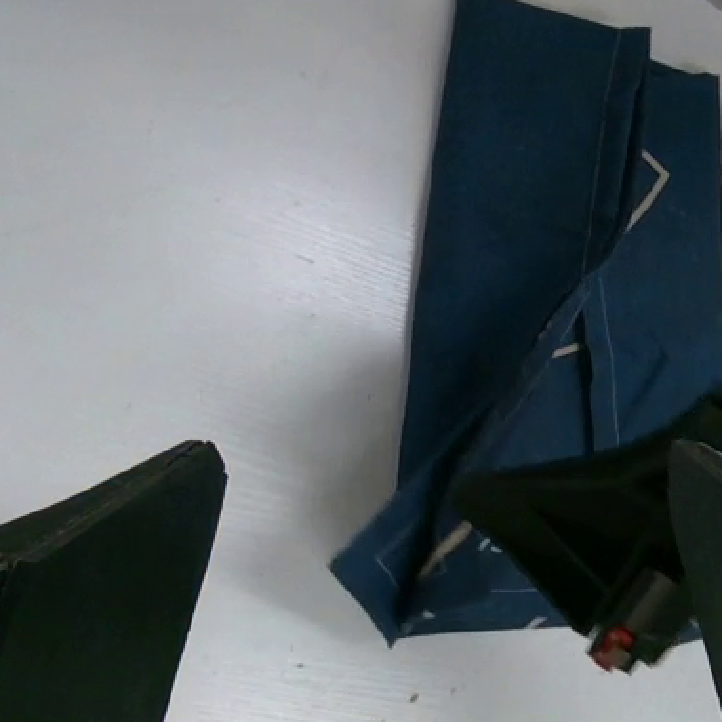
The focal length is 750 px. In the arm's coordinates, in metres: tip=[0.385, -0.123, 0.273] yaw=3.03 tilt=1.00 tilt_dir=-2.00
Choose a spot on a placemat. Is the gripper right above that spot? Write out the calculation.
Placemat: at (562, 271)
Spot straight below the gripper: (243, 425)
Offset right in the image ≈ 0.187 m
Offset up in the image ≈ 0.090 m
Image right, in the arm's axes = (cos(yaw), sin(yaw)) = (cos(3.03), sin(3.03)) = (-0.994, 0.111)
Image up, in the arm's axes = (-sin(yaw), cos(yaw)) = (-0.111, -0.994)
Move = offset right × image right + offset up × image up = 0.187 × (-0.994, 0.111) + 0.090 × (-0.111, -0.994) = (-0.196, -0.069) m
New position = tip + move = (0.385, -0.123) + (-0.196, -0.069) = (0.189, -0.192) m
Distance to move = √((-0.196)² + (-0.069)²) = 0.208 m
Lined up (within 0.02 m)? 0.208 ≥ 0.02, so no
